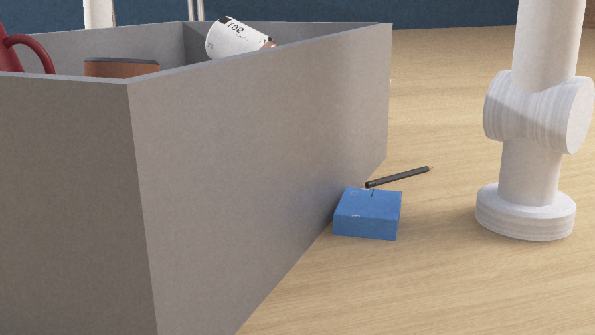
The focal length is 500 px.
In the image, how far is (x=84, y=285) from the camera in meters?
0.33

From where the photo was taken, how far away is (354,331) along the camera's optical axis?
0.42m

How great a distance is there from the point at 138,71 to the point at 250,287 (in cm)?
28.6

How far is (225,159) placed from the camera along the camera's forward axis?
14.50 inches

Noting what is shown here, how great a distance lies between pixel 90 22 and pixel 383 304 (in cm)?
78.4

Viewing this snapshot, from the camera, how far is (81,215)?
31.2cm

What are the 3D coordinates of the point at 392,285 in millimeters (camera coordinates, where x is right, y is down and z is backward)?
(90, 112, -480)

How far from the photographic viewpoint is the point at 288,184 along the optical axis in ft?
1.58

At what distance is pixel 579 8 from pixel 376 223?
0.30 meters

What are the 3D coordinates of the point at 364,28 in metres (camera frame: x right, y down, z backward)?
(0.088, -0.180, -0.654)

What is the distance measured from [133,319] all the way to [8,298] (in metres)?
0.12

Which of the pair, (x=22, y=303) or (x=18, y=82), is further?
(x=22, y=303)

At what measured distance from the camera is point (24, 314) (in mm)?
370

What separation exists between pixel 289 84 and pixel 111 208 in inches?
8.40

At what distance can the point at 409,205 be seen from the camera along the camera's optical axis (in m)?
0.66

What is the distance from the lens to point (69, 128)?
0.962 ft

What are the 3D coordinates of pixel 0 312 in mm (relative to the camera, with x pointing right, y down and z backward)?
(-225, 110, -382)

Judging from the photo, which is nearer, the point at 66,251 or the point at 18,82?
the point at 18,82

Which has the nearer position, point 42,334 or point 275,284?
point 42,334

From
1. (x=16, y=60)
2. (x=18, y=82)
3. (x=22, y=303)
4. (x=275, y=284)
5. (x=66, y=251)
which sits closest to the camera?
(x=18, y=82)

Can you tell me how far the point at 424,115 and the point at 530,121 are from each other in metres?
0.61

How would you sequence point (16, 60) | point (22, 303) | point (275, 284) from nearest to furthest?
point (22, 303)
point (275, 284)
point (16, 60)

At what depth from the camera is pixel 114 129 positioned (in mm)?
279
